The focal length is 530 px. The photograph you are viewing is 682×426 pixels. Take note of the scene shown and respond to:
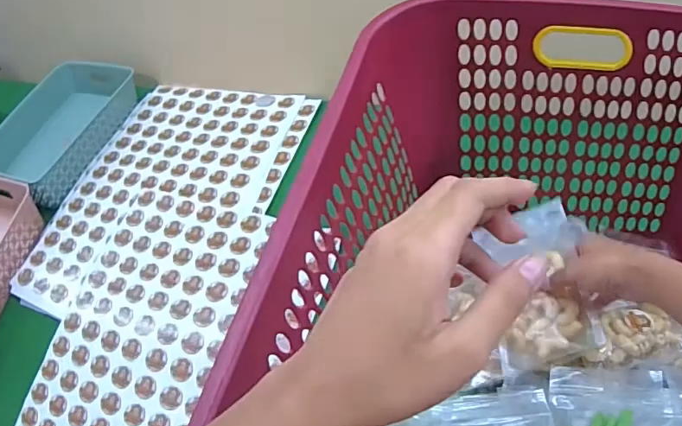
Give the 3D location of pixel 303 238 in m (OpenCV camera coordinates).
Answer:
(-0.026, 0.018, 0.363)

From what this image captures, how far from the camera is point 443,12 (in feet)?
1.61

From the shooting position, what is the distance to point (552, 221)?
0.50 m

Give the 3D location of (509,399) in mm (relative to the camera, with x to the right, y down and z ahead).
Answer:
(126, 152, 388)

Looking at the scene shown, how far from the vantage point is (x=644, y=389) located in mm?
376

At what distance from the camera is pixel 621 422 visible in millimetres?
354

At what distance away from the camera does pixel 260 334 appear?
310 mm

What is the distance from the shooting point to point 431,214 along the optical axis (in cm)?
20.1

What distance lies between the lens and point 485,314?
189 millimetres

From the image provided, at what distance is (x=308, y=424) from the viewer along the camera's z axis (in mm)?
181

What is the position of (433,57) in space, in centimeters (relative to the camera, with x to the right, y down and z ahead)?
(9.1, -15.7, 51.4)

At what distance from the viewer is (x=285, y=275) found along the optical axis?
1.108 feet
